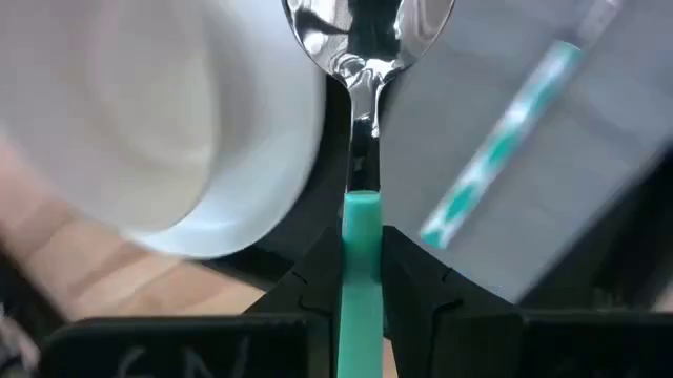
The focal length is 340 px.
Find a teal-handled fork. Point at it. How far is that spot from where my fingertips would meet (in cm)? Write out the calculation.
Where the fingertips would meet: at (367, 245), depth ~ 10.9 cm
Teal-handled fork: at (503, 142), depth ~ 18.4 cm
Forward = object depth - fingertip depth = 18.4 - 10.9 = 7.5 cm
Right of the fingertips ~ 8.0 cm
Down from the fingertips ~ -4.2 cm
Straight-line distance = sqrt(forward**2 + right**2 + down**2) = sqrt(7.5**2 + 8.0**2 + (-4.2)**2) = 11.7 cm
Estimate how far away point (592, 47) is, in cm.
15.9
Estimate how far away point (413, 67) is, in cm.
18.4
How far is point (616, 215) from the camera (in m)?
0.179
